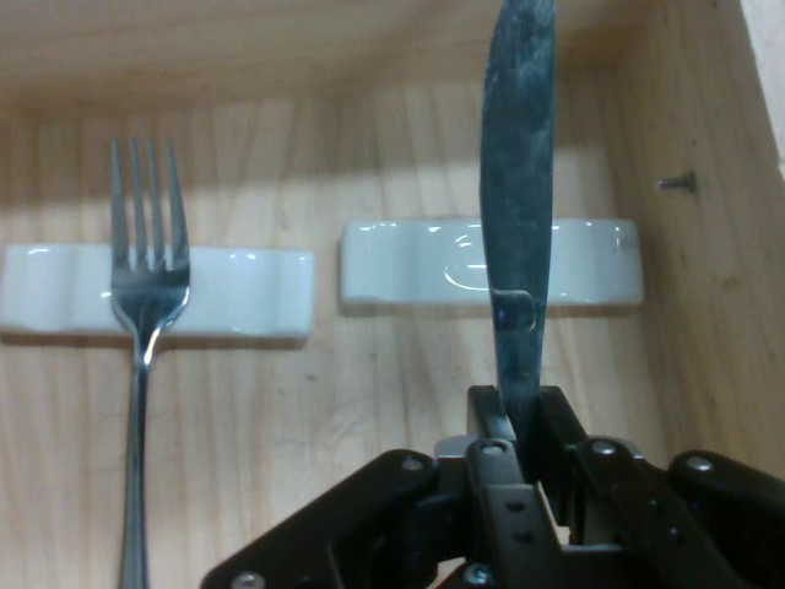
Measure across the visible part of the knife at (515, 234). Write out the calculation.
True span ≈ 1.5 cm
Edge pixels: (483, 234), (551, 236)
Span in pixels = √((551 - 483)² + (236 - 234)²) = 68 px
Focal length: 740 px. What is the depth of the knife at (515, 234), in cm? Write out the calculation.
Depth = focal length × true span / span in pixels = 740 × 1.5 / 68 = 16.3 cm
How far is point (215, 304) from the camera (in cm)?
28.3
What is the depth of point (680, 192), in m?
0.274
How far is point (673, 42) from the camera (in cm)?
26.5
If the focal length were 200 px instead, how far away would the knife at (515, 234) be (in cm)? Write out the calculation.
Depth = focal length × true span / span in pixels = 200 × 1.5 / 68 = 4.4 cm
